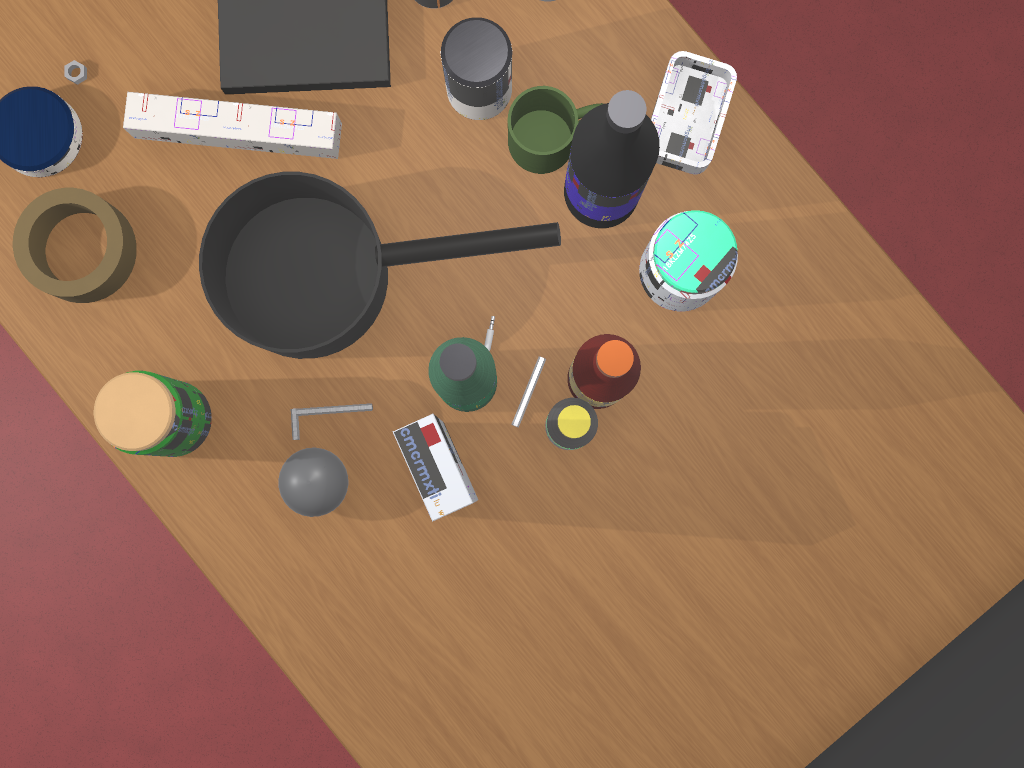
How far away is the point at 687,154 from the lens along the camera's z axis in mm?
1352

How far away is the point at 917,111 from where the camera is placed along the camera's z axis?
7.112 feet

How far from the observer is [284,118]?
1.31m

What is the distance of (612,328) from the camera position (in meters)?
1.34

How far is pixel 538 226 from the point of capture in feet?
4.03

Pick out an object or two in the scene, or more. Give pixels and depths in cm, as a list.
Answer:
- box (435, 466): 114.8 cm

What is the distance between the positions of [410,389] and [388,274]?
0.12 metres

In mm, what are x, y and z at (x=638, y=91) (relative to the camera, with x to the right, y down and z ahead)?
(128, -295, 1360)

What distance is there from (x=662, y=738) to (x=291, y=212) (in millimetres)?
635

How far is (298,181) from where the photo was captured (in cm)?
128.2

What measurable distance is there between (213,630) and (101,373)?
868mm

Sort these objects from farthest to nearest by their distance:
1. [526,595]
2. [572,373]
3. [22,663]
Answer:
1. [22,663]
2. [526,595]
3. [572,373]

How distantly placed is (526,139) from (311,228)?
233 mm

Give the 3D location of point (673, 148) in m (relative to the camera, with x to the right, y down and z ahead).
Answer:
(0.162, -0.236, 1.352)

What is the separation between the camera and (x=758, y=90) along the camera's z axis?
2.17 m

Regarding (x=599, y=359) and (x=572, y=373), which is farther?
(x=572, y=373)

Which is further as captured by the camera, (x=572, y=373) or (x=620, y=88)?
(x=620, y=88)

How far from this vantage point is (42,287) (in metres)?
1.30
